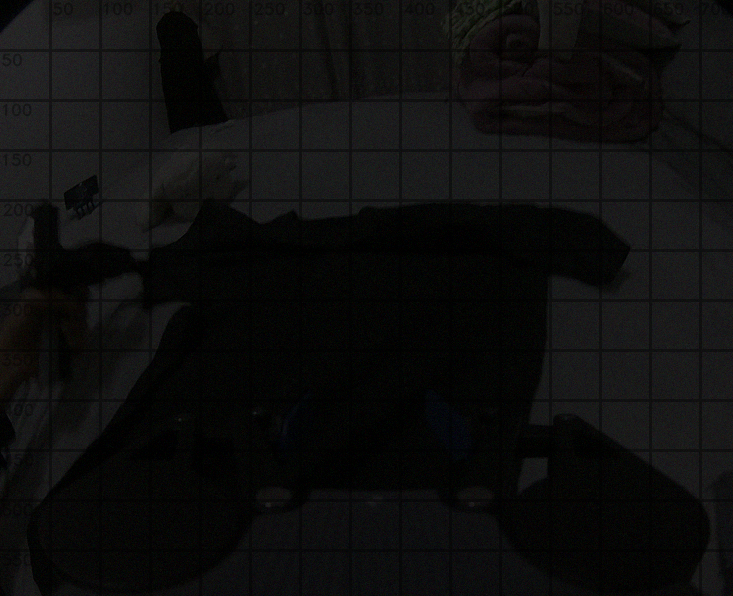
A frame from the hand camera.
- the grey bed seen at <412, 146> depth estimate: 645mm.
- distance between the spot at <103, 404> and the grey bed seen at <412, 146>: 691mm.
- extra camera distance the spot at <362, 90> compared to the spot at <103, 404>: 1796mm.
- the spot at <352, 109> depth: 1041mm.
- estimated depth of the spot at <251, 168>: 707mm.
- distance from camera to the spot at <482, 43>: 592mm.
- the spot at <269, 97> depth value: 2136mm.
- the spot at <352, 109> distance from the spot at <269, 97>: 1628mm.
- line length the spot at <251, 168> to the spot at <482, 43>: 638mm.
